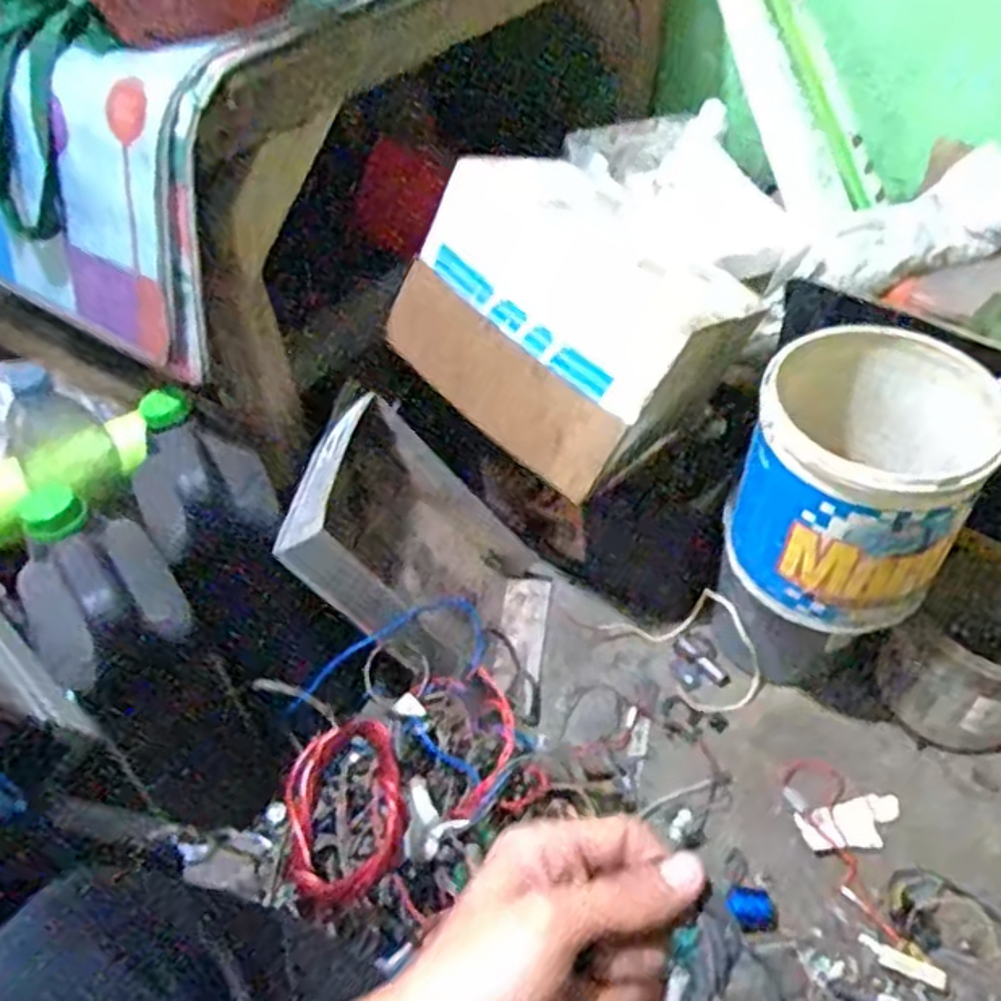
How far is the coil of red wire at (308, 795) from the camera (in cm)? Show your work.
Endpoints: (341, 724), (347, 904)
Actual span ≈ 15.5 cm
Apparent span = √((347 - 341)² + (904 - 724)²) = 180 px
Focal length ≈ 900 px
Distance = focal length · actual span / apparent span = 900 · 15.5 / 180 = 77.5 cm
